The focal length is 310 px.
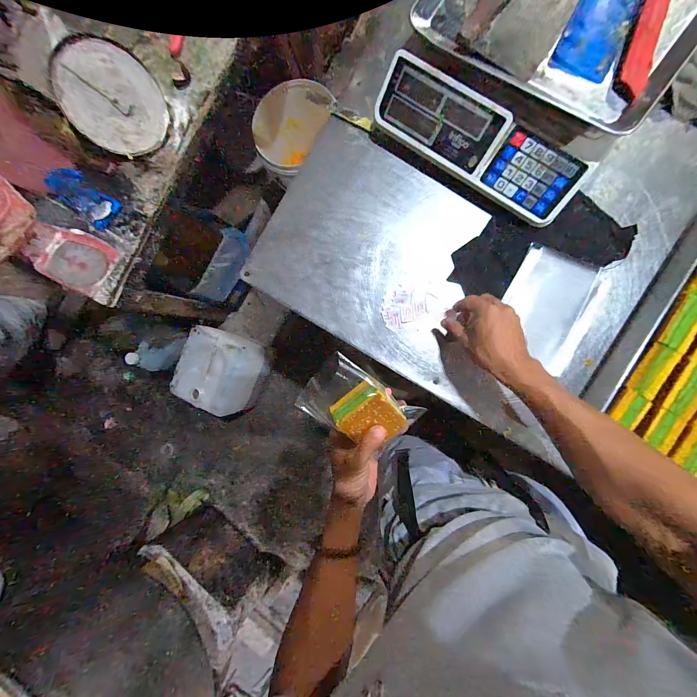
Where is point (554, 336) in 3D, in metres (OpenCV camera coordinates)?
(0.322, -0.019, 0.484)

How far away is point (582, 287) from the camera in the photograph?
47.1 centimetres

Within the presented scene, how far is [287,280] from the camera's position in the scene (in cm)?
54.4

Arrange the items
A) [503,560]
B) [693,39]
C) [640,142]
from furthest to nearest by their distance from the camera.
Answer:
1. [640,142]
2. [693,39]
3. [503,560]

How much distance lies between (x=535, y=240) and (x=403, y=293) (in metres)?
0.215

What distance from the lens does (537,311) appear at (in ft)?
1.614

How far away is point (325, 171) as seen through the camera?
527 millimetres

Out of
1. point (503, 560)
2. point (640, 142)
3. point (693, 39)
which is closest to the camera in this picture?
point (503, 560)

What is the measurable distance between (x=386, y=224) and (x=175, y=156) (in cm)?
57.7

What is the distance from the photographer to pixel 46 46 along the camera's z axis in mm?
552

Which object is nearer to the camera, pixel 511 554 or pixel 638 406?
pixel 511 554

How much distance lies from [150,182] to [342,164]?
504mm

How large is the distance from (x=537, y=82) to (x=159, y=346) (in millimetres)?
1163

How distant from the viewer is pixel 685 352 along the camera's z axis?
40.0 centimetres

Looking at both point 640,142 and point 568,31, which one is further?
point 640,142

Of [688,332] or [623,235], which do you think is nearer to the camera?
[688,332]

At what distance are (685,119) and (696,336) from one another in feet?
1.131

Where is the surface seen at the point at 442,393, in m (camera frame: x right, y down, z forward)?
(0.157, 0.076, 0.518)

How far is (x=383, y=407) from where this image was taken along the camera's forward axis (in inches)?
15.22

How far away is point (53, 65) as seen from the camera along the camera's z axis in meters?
0.567

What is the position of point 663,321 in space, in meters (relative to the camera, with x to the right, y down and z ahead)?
(0.417, -0.036, 0.410)

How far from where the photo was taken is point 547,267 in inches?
18.94

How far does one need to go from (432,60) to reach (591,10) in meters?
0.195
